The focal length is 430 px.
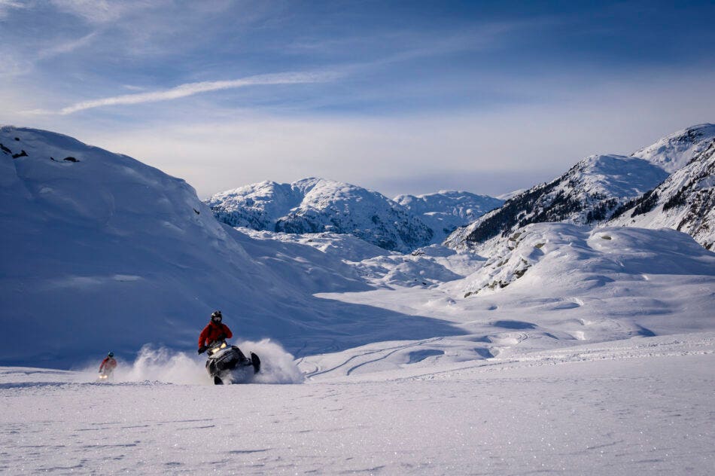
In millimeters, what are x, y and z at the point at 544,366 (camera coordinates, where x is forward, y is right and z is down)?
(13672, 5915, 4059)

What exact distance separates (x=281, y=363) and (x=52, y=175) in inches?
1225

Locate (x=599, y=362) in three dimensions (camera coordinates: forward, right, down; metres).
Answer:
(13.05, 7.30, 3.76)

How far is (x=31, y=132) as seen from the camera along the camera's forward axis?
3728 cm

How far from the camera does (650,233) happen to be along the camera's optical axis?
53.9 metres

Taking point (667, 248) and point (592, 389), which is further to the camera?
point (667, 248)

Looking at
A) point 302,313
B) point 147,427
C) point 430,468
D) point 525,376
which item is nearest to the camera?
point 430,468

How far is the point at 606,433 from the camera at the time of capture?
524 centimetres

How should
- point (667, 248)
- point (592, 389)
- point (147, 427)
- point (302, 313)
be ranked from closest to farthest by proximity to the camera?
point (147, 427) → point (592, 389) → point (302, 313) → point (667, 248)

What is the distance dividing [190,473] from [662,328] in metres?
36.9

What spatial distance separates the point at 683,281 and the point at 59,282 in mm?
50851

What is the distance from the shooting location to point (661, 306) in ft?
119

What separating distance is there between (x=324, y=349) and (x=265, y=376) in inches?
689

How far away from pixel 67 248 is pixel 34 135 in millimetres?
15129

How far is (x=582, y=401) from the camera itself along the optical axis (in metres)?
7.37

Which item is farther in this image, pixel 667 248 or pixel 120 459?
pixel 667 248

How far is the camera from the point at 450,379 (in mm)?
11758

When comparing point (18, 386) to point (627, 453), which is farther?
point (18, 386)

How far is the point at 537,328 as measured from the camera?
32969mm

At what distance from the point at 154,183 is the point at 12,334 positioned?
2247 centimetres

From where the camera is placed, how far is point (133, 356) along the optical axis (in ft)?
77.0

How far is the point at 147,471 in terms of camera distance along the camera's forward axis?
3887 mm

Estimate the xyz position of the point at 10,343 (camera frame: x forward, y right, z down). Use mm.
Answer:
(21688, -17389, 5305)
